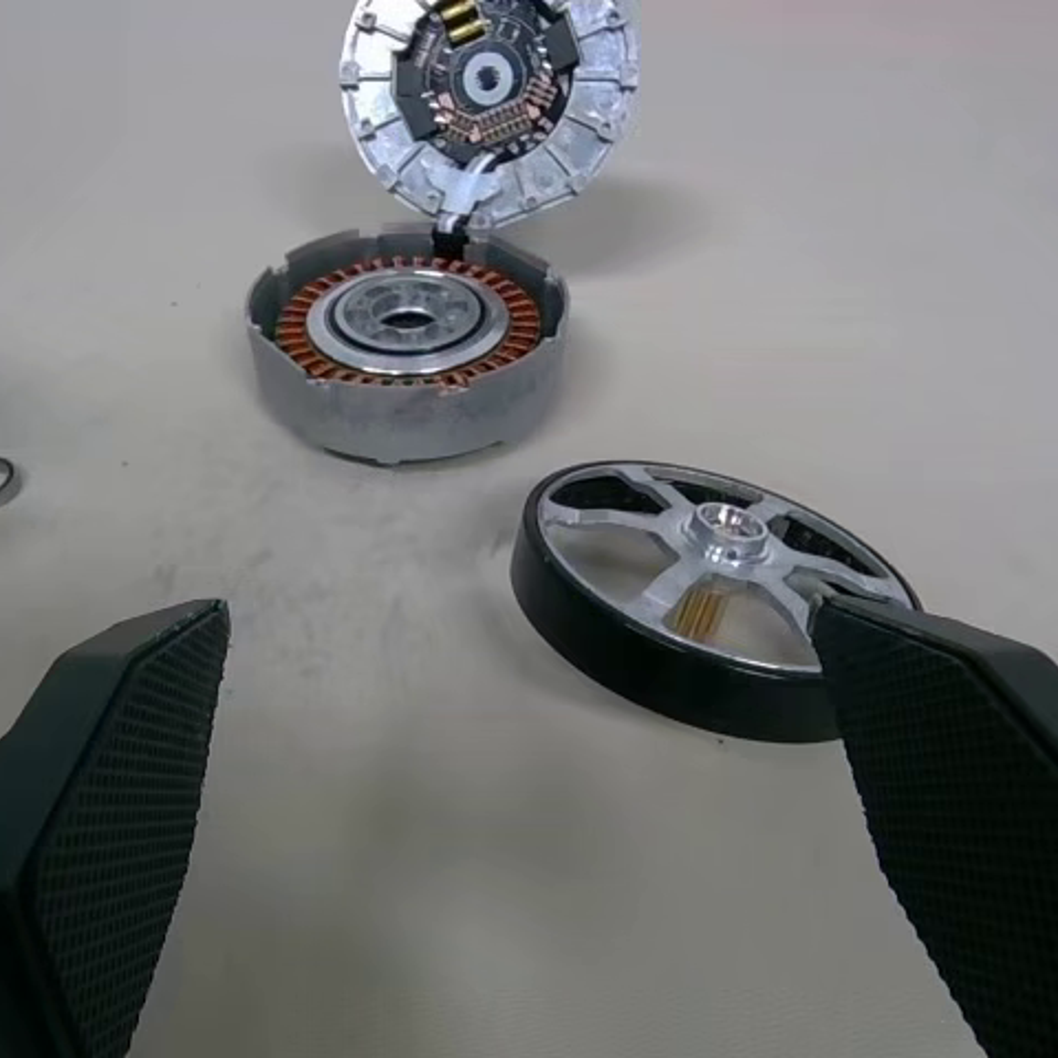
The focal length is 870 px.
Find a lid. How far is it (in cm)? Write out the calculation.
Location: (490, 109)
Endpoints: (347, 115), (631, 115)
Size in the image = 631 - 347 = 284 px
Real size ≈ 8.2 cm
Distance from the camera = focal length × real size / size in the image = 870 × 8.2 / 284 = 25.1 cm
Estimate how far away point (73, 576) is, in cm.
20.8
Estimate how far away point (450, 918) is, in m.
0.14
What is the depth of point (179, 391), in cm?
25.7
